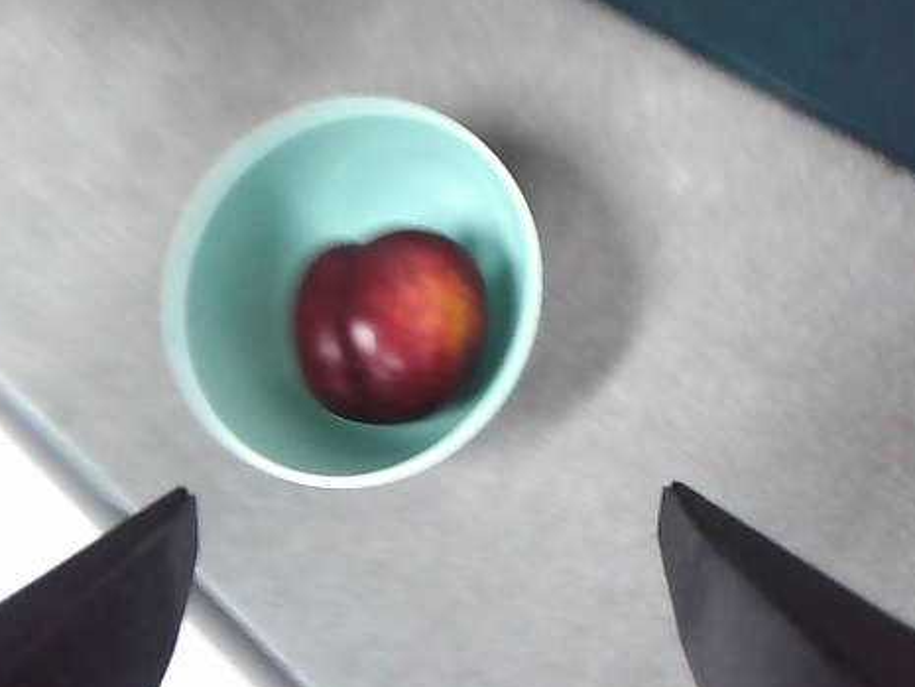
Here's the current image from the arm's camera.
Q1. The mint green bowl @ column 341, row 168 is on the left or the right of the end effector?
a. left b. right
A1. a

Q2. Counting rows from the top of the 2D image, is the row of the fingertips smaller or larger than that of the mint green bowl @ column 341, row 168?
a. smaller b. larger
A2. b

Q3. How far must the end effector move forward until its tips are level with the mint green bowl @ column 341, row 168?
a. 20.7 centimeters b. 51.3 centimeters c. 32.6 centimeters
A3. a

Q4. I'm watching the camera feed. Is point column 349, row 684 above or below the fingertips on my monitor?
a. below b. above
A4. a

